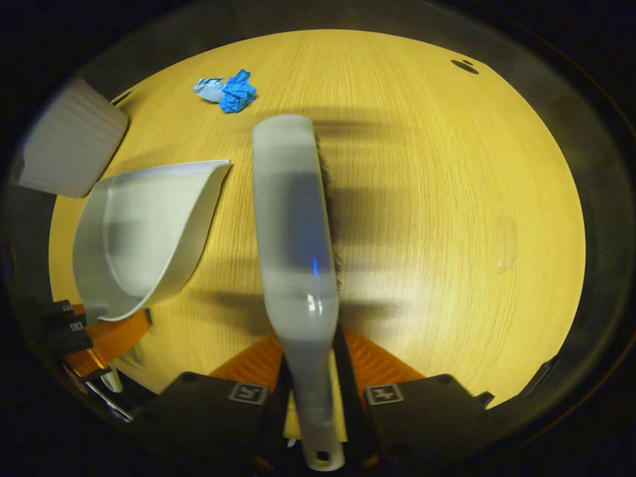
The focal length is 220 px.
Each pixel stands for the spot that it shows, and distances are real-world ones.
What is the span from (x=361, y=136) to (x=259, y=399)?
0.649 ft

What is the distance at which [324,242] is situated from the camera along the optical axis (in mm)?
98

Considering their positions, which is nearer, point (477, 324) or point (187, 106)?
point (477, 324)

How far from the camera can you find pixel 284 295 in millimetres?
91

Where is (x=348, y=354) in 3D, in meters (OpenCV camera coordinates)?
(0.017, 0.072, 0.099)

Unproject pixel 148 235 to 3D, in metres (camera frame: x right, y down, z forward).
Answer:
(-0.160, -0.005, 0.152)

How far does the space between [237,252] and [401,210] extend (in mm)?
125

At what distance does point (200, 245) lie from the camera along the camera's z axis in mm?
141

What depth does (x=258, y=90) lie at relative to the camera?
16.8cm

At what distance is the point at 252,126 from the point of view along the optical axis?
0.162 meters

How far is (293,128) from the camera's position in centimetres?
10.0

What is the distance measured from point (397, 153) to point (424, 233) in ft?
0.246

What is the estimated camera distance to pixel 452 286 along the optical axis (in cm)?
13.3

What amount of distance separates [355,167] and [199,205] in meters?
0.116

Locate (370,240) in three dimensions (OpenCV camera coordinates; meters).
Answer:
(0.036, 0.001, 0.142)

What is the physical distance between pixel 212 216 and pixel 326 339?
13.1 cm

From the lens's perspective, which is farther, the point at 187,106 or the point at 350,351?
the point at 187,106

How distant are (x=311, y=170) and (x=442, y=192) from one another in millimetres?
109

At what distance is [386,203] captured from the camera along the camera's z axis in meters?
0.144

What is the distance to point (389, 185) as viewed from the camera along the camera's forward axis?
0.146m
